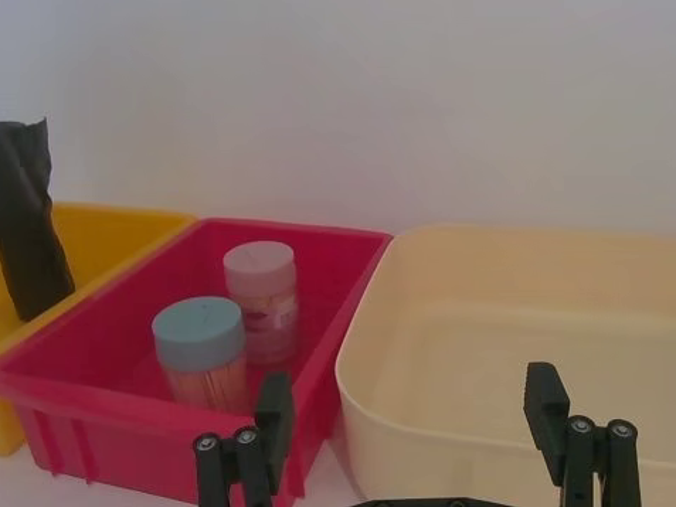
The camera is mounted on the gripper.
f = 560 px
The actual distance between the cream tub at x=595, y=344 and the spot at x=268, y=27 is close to 37.7 cm.
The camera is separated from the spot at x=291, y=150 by 52.8 cm.
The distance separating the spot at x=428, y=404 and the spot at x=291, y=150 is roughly 27.3 cm.
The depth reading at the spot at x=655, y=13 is 38.6 cm.
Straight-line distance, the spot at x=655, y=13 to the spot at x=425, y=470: 36.2 cm.
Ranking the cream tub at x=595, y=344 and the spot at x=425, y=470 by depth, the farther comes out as the cream tub at x=595, y=344.
